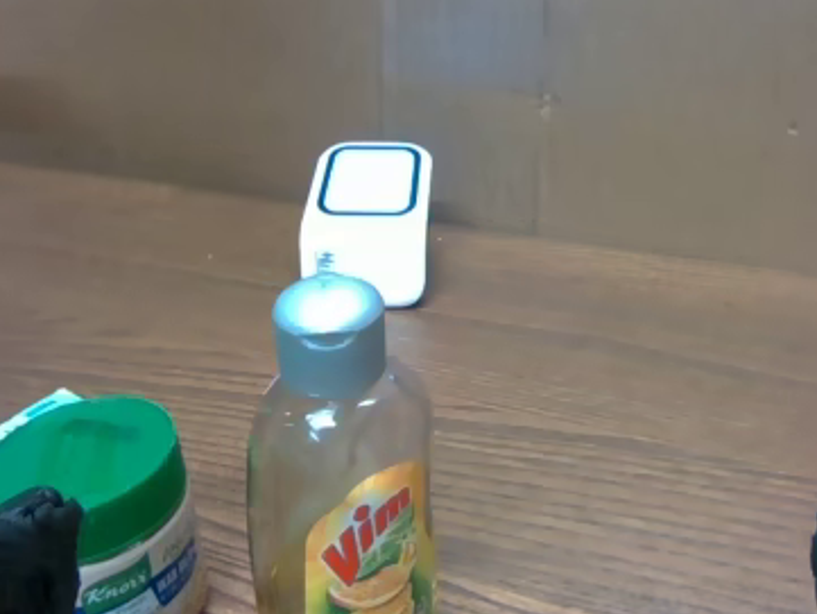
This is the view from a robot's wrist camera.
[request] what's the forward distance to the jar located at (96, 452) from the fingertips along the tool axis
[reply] 13.8 centimeters.
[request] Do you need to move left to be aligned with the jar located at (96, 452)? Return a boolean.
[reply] True
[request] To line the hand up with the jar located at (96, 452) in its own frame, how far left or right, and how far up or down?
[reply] Left by 13.4 centimeters / down by 10.1 centimeters.
